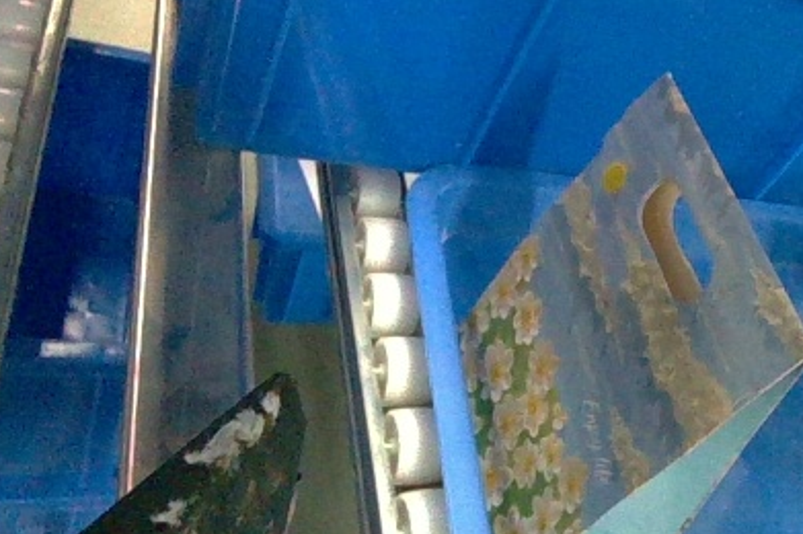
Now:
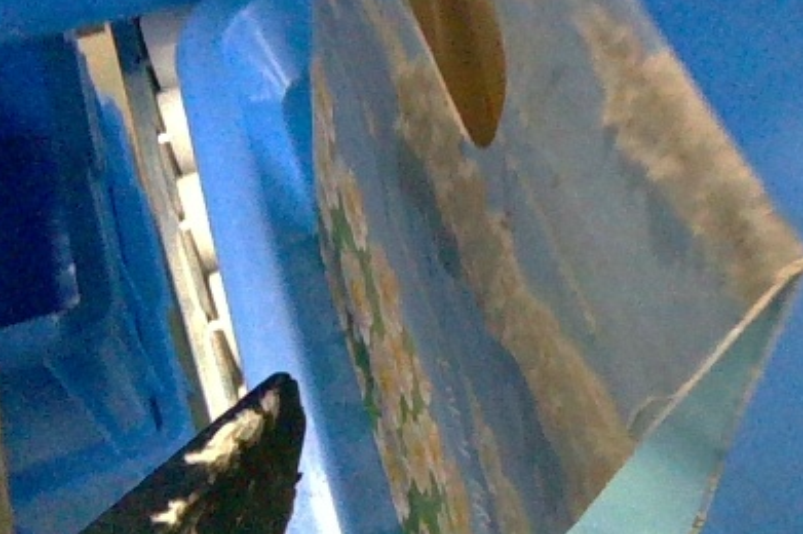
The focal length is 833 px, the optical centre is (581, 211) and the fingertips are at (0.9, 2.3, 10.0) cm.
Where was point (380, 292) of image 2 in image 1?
[534, 368]
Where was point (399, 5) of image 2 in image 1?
[644, 237]
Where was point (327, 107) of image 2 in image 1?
[530, 262]
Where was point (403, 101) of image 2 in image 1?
[631, 276]
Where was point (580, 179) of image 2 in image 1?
[737, 321]
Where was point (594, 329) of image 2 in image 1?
[728, 371]
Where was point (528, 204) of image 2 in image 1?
[706, 326]
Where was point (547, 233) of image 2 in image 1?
[713, 337]
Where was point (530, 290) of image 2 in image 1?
[695, 358]
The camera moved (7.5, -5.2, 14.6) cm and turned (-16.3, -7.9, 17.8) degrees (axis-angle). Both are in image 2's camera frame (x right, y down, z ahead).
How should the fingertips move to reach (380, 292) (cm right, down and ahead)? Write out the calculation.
Same point in image 1: (534, 368)
Lens distortion: small
With the camera's turn undone = (534, 368) rotated by (16.3, 7.9, -17.8) degrees = (661, 121)
Disparity in x = 661 - 380 = 281 px
Pixels from centre = 661 - 581 = 80 px
Depth = (focal length * move right - pixels from centre * move ahead) / disparity = (833 * 7.5 - 80 * 14.6) / 281 = (6247.5 - 1168) / 281 = 5079.5 / 281 = 18.1 cm
Right of the camera = (x - centre x) * depth / focal length = (380 - 581) * 18.1 / 833 = -4.4 cm
Down from the camera = (y - centre y) * depth / focal length = (292 - 211) * 18.1 / 833 = 1.8 cm
From the fingertips = (right, down, depth) - fingertips = (-4.4, 1.8, 18.1) - (0.9, 2.3, 10.0) = (-5.3, -0.5, 8.1) cm
Between the fingers? no
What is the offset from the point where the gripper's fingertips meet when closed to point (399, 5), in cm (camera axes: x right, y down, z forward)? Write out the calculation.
Same point in image 1: (644, 237)
Lens distortion: small
With the camera's turn undone = (644, 237) rotated by (16.3, 7.9, -17.8) degrees = (732, -44)
Disparity in x = 732 - 399 = 333 px
Pixels from centre = 732 - 581 = 151 px
Depth = (focal length * move right - pixels from centre * move ahead) / disparity = (833 * 7.5 - 151 * 14.6) / 333 = (6247.5 - 2204.6) / 333 = 4042.9 / 333 = 12.1 cm
Right of the camera = (x - centre x) * depth / focal length = (399 - 581) * 12.1 / 833 = -2.6 cm
Down from the camera = (y - centre y) * depth / focal length = (5 - 211) * 12.1 / 833 = -3.0 cm
From the fingertips = (right, down, depth) - fingertips = (-2.6, -3.0, 12.1) - (0.9, 2.3, 10.0) = (-3.5, -5.3, 2.1) cm
Between the fingers? no
